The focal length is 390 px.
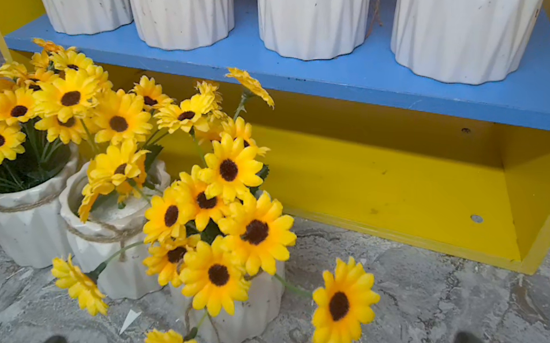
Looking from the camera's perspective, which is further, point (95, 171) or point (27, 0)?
point (27, 0)

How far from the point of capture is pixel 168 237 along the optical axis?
0.22 metres

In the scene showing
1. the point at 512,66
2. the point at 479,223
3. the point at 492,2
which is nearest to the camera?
the point at 492,2

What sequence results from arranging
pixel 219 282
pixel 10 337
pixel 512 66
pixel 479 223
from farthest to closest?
1. pixel 479 223
2. pixel 10 337
3. pixel 512 66
4. pixel 219 282

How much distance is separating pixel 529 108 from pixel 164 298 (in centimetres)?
30.4

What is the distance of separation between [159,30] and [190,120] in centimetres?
13.2

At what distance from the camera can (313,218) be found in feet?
1.26

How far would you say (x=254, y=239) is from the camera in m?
0.20

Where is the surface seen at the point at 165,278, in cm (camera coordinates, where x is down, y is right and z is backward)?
(5.8, -6.5, -23.2)

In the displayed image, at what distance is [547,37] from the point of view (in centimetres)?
32.4

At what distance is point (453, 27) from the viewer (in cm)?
25.8

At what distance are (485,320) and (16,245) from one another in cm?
38.5

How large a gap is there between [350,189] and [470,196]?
0.11 metres

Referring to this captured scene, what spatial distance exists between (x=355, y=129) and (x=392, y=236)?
140 millimetres

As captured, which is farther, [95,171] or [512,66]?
[512,66]

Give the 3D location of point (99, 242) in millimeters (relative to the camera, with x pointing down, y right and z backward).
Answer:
(48, -130, -286)

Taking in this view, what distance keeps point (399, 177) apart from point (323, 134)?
9.8cm

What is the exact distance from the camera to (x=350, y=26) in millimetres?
299

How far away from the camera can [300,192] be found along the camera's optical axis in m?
0.40

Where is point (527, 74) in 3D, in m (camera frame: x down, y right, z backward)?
(-0.068, 0.185, -0.285)

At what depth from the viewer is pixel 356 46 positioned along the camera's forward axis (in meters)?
0.32

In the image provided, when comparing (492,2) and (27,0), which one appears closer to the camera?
(492,2)

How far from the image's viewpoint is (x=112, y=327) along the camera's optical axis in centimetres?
31.2
